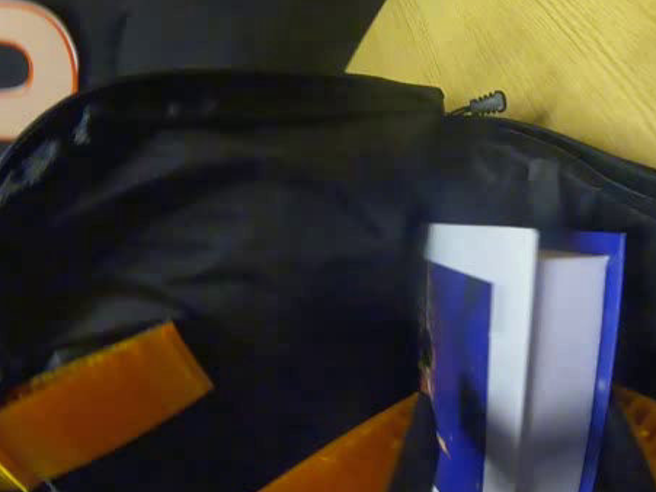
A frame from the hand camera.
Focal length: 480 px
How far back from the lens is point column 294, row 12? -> 51.2 cm
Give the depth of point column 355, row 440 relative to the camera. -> 12.5 cm
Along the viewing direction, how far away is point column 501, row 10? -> 29.9 cm
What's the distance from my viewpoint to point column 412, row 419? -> 13.8 cm
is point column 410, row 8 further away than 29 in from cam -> no
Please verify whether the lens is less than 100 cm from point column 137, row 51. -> yes
